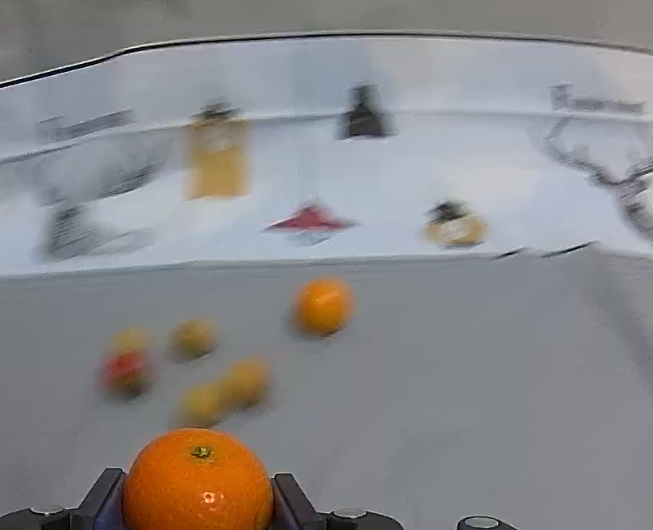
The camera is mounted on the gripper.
Quick one: the surface at (307, 302) or the surface at (499, 255), which is farther out from the camera? Answer in JSON.
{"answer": "surface at (499, 255)"}
Quick one: the surface at (595, 358) or the surface at (52, 113), which is farther out from the camera? Answer in JSON.
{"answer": "surface at (52, 113)"}
How far is the surface at (252, 65) located from the surface at (52, 113)? Measure in centimetres. Answer in JSON.
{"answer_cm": 23}
What depth would a depth sensor at the camera report for the surface at (252, 65)? Measure in centimetres. Answer in JSON.
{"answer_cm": 62}
